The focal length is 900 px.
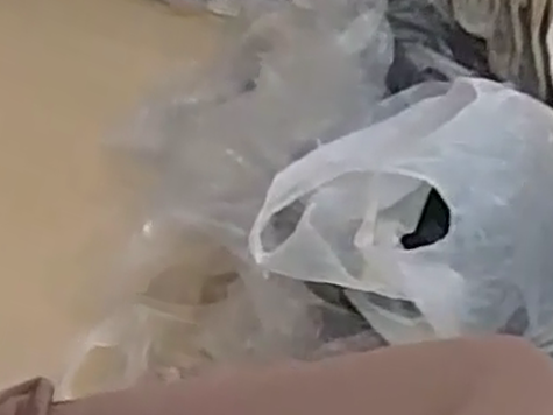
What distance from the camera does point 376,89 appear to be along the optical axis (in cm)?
82.0

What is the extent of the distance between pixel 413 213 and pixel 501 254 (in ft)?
0.215

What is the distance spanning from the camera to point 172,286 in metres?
0.881

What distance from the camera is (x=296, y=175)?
714 millimetres

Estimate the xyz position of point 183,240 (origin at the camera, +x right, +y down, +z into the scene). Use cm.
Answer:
(-9.5, 3.4, 92.0)

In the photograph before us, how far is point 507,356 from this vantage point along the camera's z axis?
0.462m

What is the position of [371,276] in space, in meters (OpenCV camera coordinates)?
(0.070, 0.051, 0.652)

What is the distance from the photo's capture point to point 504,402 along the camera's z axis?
44.6cm

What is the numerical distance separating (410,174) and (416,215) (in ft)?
0.092

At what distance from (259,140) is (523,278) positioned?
353 mm

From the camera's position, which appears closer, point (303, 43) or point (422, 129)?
point (422, 129)

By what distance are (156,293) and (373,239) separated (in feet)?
1.031

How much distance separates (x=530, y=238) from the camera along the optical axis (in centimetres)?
62.7

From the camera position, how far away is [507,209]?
612 millimetres

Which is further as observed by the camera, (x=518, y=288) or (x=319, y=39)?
(x=319, y=39)

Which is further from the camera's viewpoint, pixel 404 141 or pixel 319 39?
pixel 319 39

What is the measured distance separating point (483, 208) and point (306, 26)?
0.324 meters

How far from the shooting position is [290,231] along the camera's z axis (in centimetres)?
69.6

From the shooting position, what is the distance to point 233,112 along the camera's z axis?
92.2 centimetres

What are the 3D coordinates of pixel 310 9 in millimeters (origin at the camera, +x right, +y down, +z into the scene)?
(32, -185, 860)

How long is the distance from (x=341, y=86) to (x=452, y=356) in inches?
15.95
